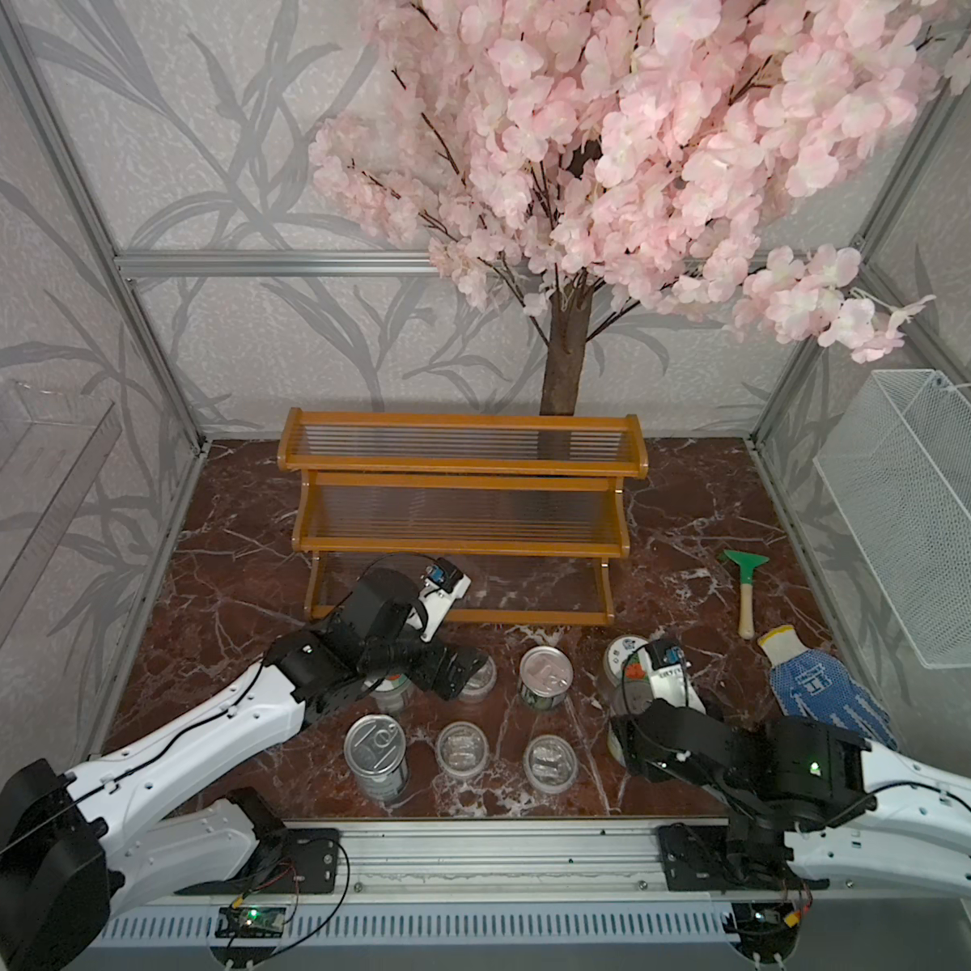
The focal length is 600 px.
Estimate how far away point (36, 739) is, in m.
0.813
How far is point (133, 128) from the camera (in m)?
0.823
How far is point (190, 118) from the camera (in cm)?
82.0
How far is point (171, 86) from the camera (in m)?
0.790
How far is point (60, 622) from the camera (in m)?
0.867
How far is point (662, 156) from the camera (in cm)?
46.4
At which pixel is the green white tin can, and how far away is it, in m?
(376, 747), 0.735 m
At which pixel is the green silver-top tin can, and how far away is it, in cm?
(545, 672), 85.4 cm
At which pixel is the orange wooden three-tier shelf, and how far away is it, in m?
(528, 507), 1.130 m
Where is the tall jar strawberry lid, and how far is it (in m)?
(398, 694), 0.824 m
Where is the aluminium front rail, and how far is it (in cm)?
(612, 862), 76.7 cm
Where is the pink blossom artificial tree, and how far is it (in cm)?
(627, 156), 46.7 cm
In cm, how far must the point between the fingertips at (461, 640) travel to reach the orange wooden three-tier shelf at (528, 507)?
40.0
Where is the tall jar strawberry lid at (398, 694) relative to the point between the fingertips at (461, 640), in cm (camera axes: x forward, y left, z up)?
3.4, 8.7, -8.4
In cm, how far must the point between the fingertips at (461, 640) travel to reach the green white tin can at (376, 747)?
16.7
